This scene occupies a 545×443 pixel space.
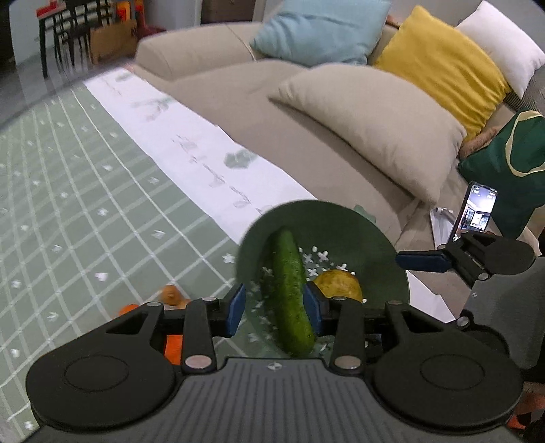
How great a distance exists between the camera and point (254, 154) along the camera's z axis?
0.453 meters

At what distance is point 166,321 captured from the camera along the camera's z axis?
0.090m

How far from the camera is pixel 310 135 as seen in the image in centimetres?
51.0

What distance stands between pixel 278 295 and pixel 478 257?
201 millimetres

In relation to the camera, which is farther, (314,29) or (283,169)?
(314,29)

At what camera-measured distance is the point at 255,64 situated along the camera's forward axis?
28.27 inches

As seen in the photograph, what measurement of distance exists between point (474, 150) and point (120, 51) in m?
2.618

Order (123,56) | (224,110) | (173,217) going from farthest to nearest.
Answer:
(123,56), (224,110), (173,217)

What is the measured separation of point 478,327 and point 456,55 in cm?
84.8

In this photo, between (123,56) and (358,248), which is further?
(123,56)

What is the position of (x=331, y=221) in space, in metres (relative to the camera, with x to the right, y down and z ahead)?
(0.072, -0.008, 0.317)

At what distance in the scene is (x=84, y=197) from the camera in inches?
13.14

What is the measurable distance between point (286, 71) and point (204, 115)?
0.382 metres

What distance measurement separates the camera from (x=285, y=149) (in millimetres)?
474

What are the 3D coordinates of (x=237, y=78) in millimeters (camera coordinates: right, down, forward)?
(-103, -421, 626)

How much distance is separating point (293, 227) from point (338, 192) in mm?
169

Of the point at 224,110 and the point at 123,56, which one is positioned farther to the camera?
the point at 123,56

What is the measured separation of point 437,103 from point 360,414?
0.838 metres

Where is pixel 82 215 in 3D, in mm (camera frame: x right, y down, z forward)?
(-299, -19, 315)

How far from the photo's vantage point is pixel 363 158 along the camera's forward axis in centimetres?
49.7

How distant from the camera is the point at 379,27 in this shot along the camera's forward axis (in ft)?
2.116

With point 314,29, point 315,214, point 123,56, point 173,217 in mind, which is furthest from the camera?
point 123,56

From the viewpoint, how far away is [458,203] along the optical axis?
48.4 cm
